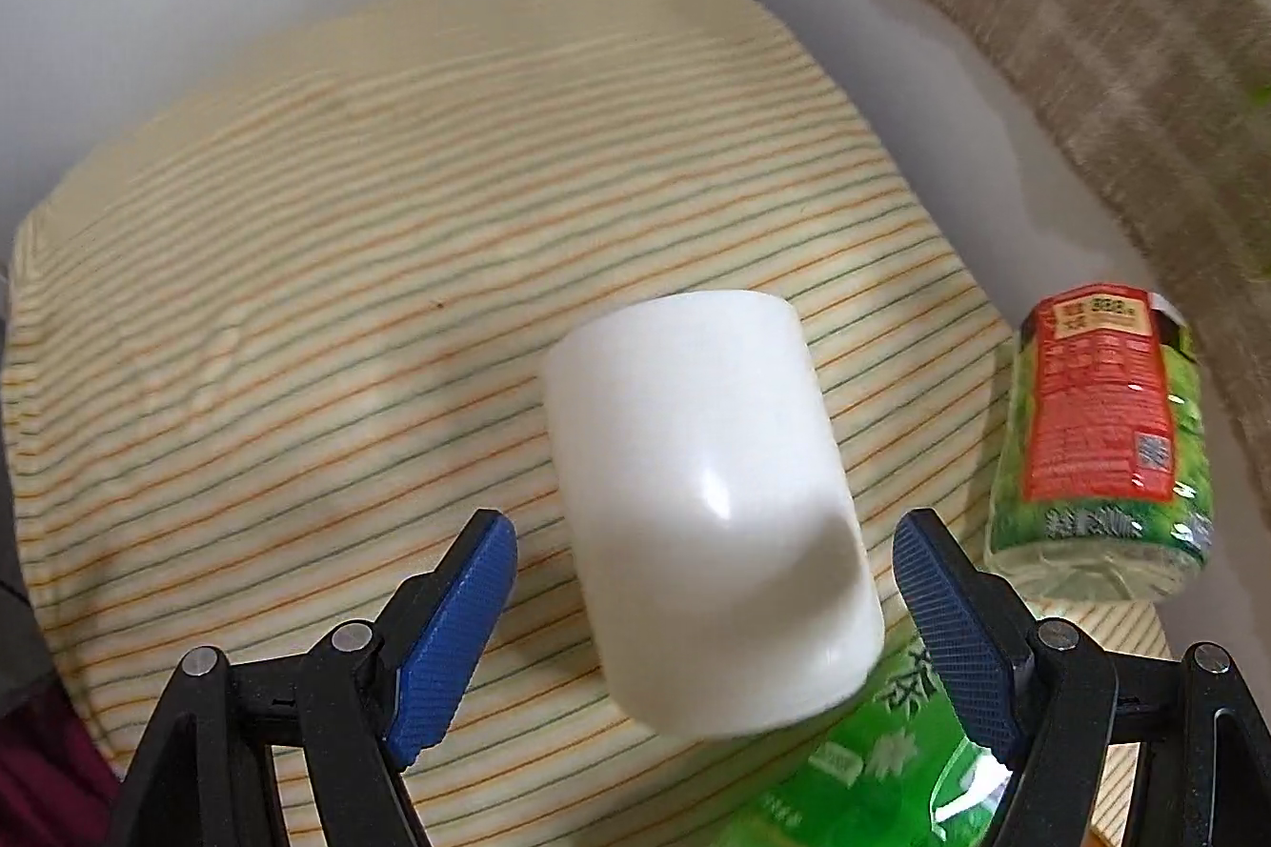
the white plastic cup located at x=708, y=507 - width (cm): 6.5
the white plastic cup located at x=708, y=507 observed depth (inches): 4.5
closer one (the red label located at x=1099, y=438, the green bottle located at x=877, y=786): green bottle
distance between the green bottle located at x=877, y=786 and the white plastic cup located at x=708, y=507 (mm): 87
